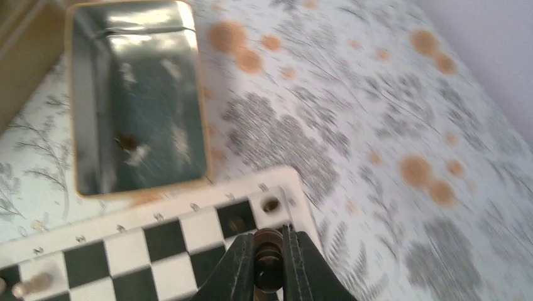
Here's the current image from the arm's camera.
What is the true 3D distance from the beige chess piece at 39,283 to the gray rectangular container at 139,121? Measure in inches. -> 6.8
